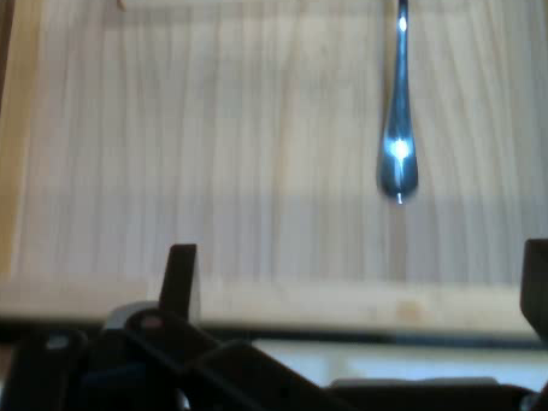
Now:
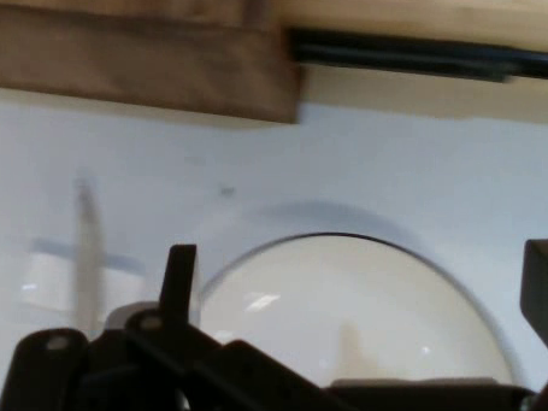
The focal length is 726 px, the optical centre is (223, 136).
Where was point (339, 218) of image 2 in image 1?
out of view
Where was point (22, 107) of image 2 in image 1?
out of view
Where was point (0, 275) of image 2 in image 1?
out of view
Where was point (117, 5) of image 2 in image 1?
out of view
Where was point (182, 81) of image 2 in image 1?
out of view
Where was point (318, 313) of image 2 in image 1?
out of view
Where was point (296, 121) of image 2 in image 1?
hidden
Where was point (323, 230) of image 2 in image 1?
out of view
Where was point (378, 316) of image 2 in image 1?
out of view
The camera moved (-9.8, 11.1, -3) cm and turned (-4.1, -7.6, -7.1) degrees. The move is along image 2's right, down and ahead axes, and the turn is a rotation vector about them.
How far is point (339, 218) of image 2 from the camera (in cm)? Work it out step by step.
Match in image 1: out of view, so can't triangulate
Estimated depth: about 42.7 cm
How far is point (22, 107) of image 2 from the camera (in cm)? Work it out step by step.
Match in image 1: out of view, so can't triangulate
Estimated depth: about 49.5 cm
